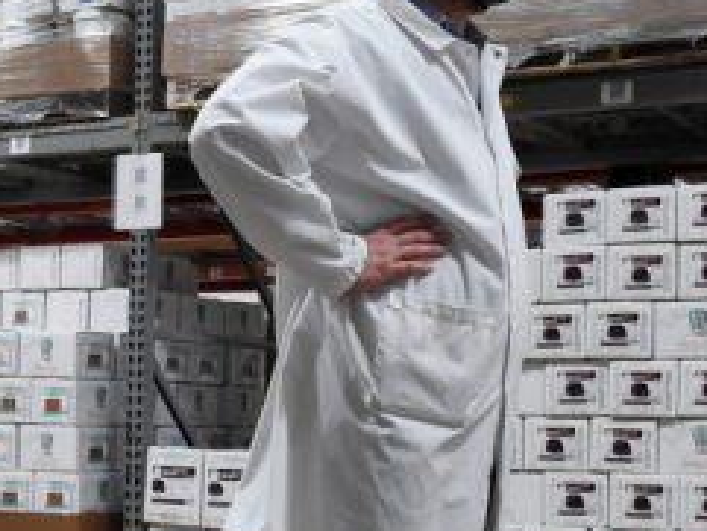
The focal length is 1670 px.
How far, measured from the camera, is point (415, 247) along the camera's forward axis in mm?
2497

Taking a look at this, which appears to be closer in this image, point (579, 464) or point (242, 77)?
point (242, 77)

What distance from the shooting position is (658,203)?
202 inches

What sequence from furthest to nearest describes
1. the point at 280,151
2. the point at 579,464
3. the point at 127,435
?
the point at 127,435, the point at 579,464, the point at 280,151

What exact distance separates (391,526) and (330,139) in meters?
0.59

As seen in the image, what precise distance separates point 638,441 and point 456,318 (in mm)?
2698

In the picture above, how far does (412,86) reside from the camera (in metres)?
2.56

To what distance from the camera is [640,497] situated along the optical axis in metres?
5.05

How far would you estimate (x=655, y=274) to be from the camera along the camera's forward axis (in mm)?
5106

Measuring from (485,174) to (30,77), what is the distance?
13.9 ft

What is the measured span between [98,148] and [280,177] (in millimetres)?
4075

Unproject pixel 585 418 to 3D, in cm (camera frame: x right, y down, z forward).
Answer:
(73, 48, 521)

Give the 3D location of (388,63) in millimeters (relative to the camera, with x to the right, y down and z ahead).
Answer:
(55, -310, 2547)

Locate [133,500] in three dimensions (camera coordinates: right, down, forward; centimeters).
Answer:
(-82, 88, 631)

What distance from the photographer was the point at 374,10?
2.61 m

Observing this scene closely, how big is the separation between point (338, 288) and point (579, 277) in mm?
2922

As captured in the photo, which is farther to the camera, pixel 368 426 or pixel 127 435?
pixel 127 435

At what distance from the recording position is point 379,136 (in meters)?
2.53

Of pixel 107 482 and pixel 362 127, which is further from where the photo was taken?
pixel 107 482

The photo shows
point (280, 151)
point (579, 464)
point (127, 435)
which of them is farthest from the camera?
point (127, 435)

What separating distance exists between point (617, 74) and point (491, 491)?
300cm

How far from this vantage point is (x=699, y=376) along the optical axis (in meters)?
4.98

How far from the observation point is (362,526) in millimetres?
2423
